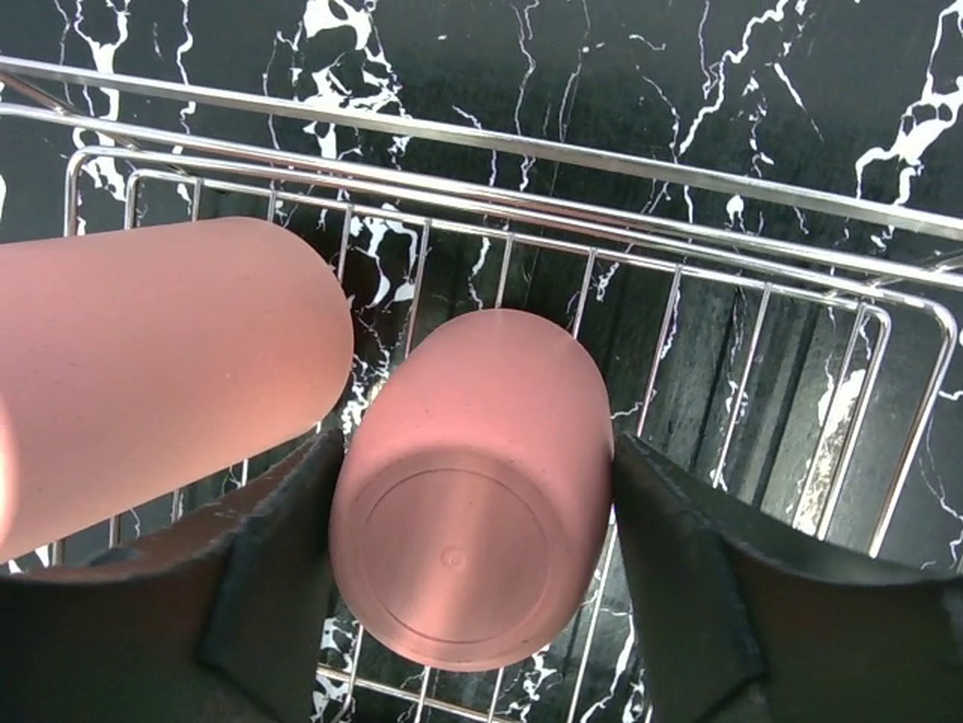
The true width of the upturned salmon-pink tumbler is 5.4 cm.
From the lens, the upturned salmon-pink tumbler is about 11.0 cm away.
